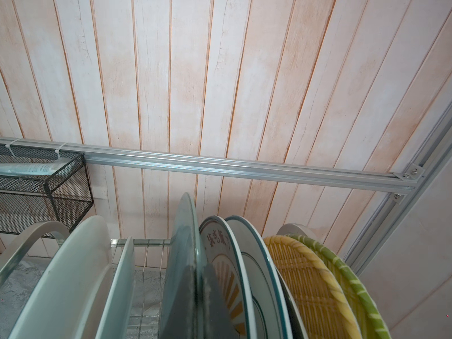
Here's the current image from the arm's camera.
Input: What's the gripper-frame vertical offset between the gripper's line and the woven yellow plate at (328, 318)? Give it in cm. Reply in plain English.
Output: The gripper's vertical error to the woven yellow plate at (328, 318), expressed in its own frame, is 7.7 centimeters down.
Input: Robot, how far forward along the approach axis is the woven yellow plate at (328, 318) from your fingertips? Give it in cm. Reply in plain English.
Output: In the pointing direction, the distance still to close between the jaws and the woven yellow plate at (328, 318) is 2.2 centimeters.
Input: is the woven yellow plate at (328, 318) left of the jaws
True or false?
Output: false
